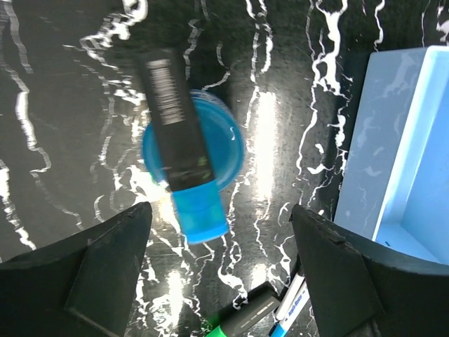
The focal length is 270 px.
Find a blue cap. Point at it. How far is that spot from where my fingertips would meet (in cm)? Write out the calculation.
Where the fingertips would meet: pixel (222, 206), depth ~ 14.9 cm
Blue cap: pixel (201, 217), depth ~ 15.5 cm
Forward = object depth - fingertip depth = 15.5 - 14.9 = 0.6 cm
Right of the fingertips ~ -1.2 cm
Down from the fingertips ~ 0.7 cm
Distance = sqrt(forward**2 + right**2 + down**2) = sqrt(0.6**2 + (-1.2)**2 + 0.7**2) = 1.5 cm
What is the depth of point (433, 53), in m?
0.16
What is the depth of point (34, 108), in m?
0.22
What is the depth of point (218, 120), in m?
0.17
